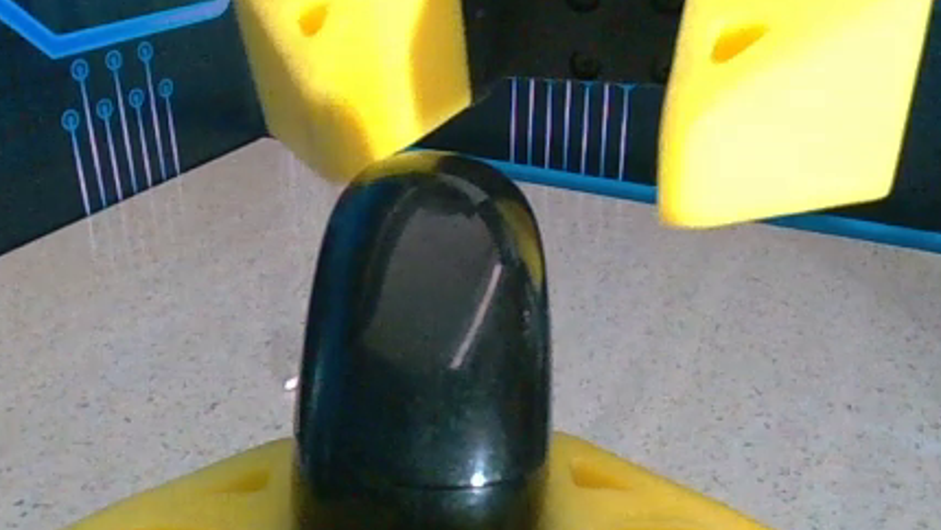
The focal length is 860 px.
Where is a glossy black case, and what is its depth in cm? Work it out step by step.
Position in the image: (421, 397)
Edges: (296, 421), (548, 426)
Apparent size = √((548 - 296)² + (426 - 421)²) = 252 px
Real size ≈ 1.8 cm
Distance from the camera = focal length × real size / apparent size = 860 × 1.8 / 252 = 6.1 cm
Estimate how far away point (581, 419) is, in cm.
45.5
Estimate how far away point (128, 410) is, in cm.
47.5
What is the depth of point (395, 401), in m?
0.058
